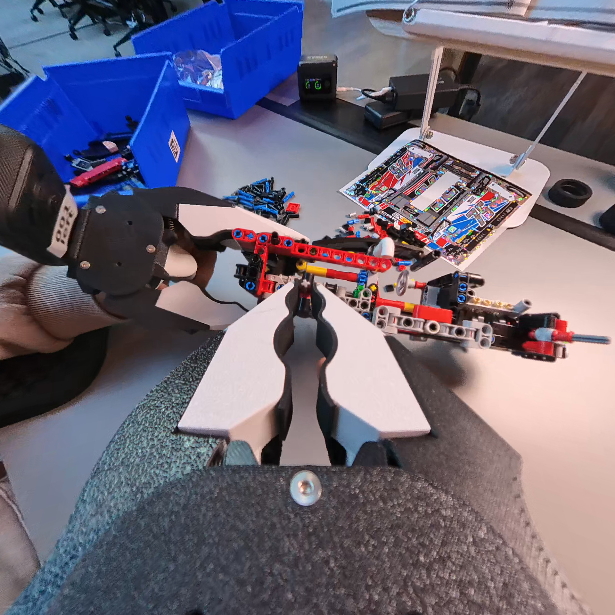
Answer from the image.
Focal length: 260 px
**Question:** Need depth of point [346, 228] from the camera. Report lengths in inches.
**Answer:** 13 inches

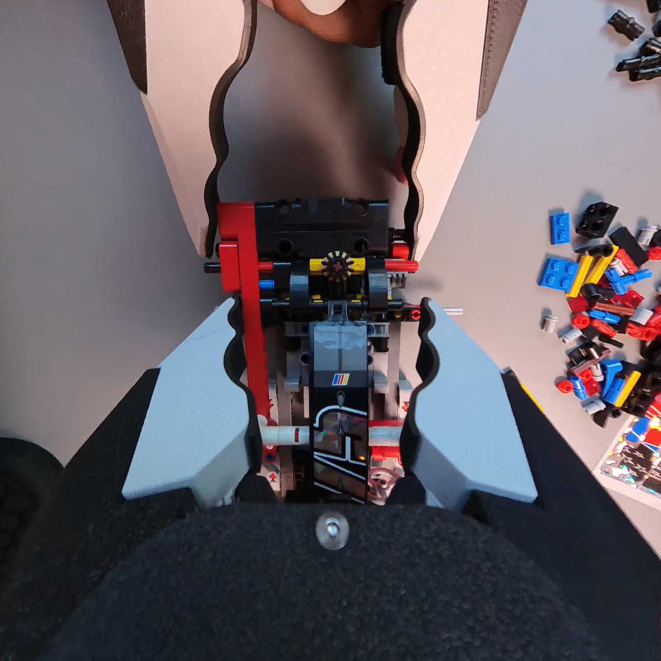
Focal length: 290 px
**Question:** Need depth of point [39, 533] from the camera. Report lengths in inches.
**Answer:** 2 inches

